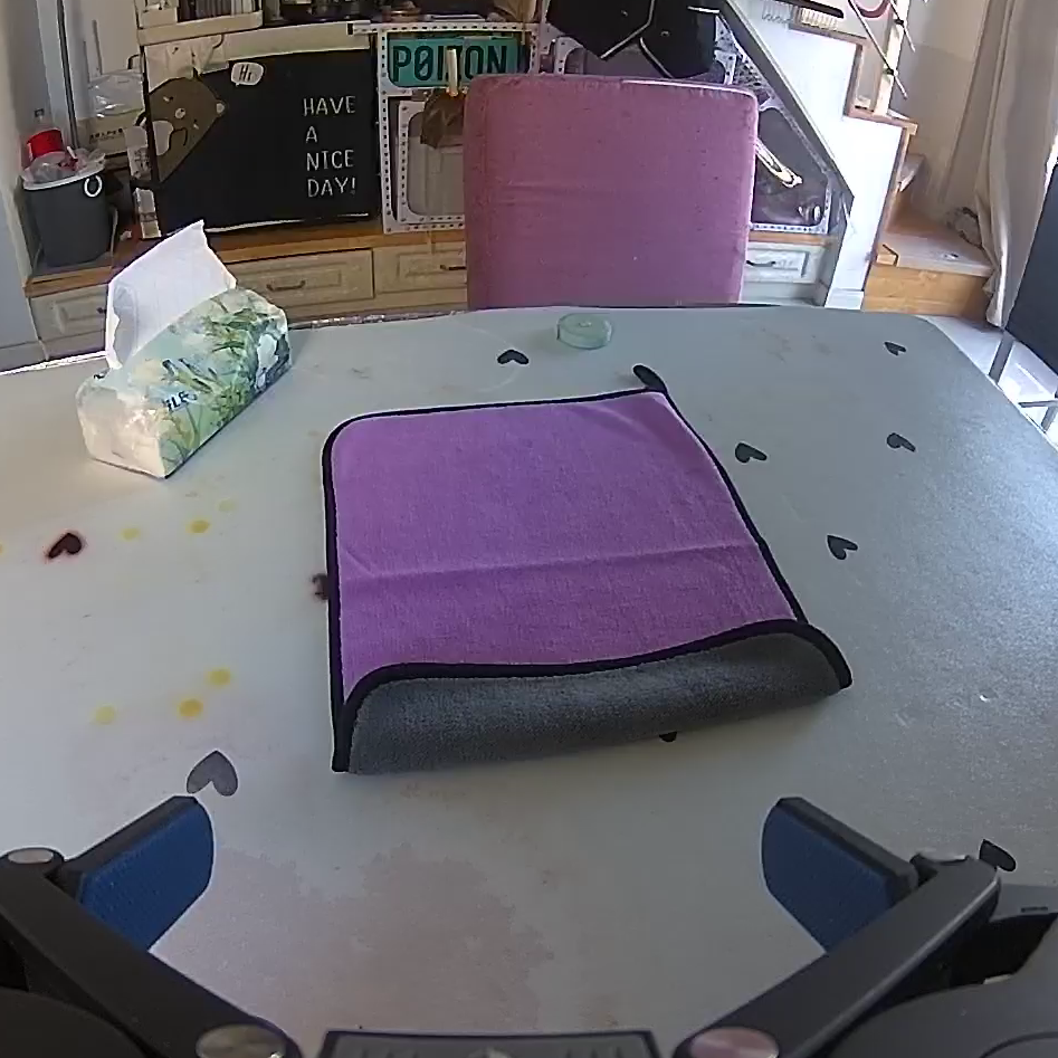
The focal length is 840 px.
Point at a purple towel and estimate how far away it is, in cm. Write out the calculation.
Pixel: (547, 574)
Endpoints: (330, 597), (769, 557)
Size in the image = √((769 − 330)² + (597 − 557)²) = 441 px
Physical size ≈ 29.2 cm
Distance from the camera = focal length × physical size / size in the image = 840 × 29.2 / 441 = 55.6 cm
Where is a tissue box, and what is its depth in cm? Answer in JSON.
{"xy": [194, 378], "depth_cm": 57.3}
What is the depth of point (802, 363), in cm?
74.0
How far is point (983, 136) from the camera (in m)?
2.310
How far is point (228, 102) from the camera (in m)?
1.779
